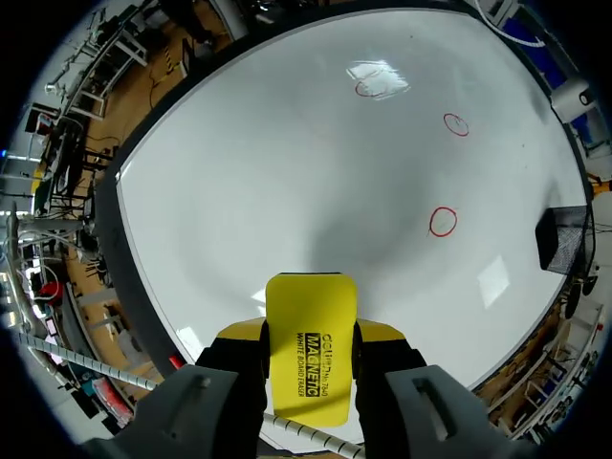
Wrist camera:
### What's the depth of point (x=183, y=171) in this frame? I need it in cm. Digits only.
19.6

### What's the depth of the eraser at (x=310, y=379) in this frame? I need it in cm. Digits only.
8.3

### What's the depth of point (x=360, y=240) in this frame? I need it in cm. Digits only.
17.5

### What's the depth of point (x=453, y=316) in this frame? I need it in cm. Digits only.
16.4

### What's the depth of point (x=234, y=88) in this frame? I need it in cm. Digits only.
18.6

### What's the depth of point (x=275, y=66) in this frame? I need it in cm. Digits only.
18.0

